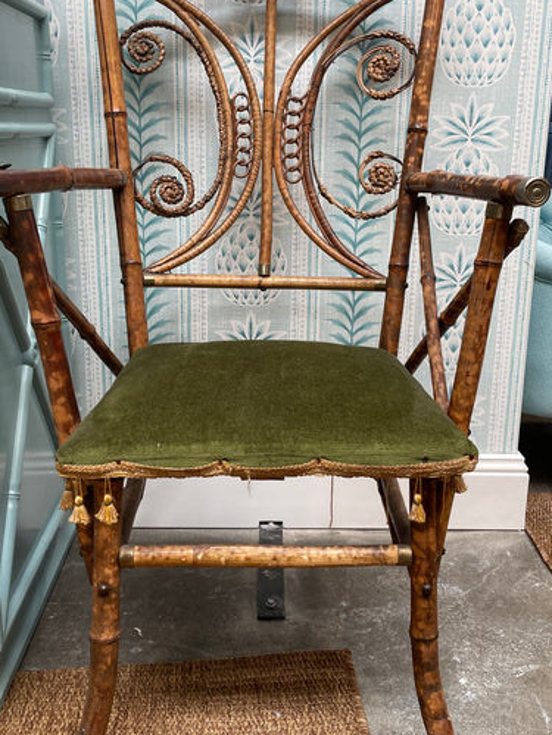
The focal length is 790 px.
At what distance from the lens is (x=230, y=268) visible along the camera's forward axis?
1613mm

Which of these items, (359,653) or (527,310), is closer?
(359,653)

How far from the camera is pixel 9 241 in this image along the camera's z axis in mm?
984

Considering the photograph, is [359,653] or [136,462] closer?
[136,462]

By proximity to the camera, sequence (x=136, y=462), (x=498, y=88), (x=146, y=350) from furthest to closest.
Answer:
(x=498, y=88) → (x=146, y=350) → (x=136, y=462)

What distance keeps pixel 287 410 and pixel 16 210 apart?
0.40m

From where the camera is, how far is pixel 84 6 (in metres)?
1.47

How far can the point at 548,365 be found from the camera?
1.79 meters

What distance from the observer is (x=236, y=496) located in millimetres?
1742

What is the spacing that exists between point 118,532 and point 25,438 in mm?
383

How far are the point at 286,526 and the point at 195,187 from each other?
0.76 m

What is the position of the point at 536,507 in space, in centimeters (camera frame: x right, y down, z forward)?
(61, 33, 187)

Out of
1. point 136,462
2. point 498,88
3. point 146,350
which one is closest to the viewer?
point 136,462

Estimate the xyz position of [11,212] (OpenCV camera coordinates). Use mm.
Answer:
(-312, -183, 921)

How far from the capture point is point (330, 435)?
3.08ft

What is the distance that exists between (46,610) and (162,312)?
0.62 m

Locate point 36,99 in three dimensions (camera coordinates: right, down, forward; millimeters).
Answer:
(-413, -462, 1339)

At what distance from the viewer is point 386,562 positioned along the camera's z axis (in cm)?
101

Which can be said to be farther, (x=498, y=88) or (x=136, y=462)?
(x=498, y=88)

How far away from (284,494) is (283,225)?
59cm

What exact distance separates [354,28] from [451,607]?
1.07 metres

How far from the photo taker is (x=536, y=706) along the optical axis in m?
1.24

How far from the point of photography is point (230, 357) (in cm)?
119
